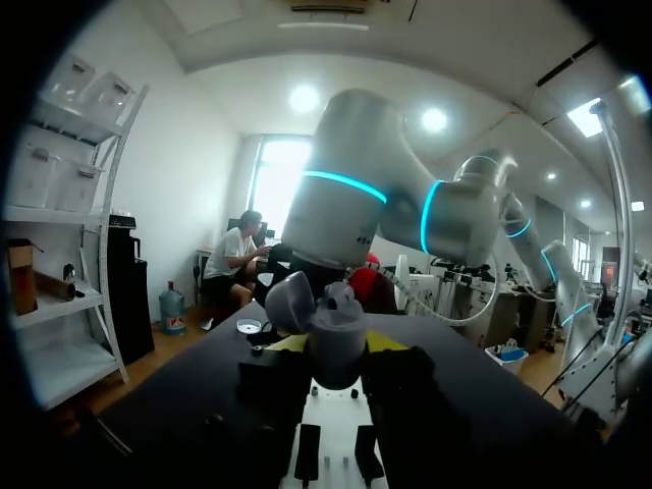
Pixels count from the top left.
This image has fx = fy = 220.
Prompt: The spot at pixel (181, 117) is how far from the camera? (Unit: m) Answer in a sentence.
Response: The distance between the camera and the spot at pixel (181, 117) comes out to 1.44 metres.

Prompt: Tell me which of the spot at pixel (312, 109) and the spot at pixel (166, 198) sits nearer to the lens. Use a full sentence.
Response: The nearer to the camera, of the spot at pixel (312, 109) and the spot at pixel (166, 198), is the spot at pixel (166, 198).

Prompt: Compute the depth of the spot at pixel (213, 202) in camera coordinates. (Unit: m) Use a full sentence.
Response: From where the picture was taken, the spot at pixel (213, 202) is about 2.40 metres away.

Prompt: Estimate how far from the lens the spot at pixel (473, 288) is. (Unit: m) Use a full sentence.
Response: From the look of it, the spot at pixel (473, 288) is 1.70 metres from the camera.

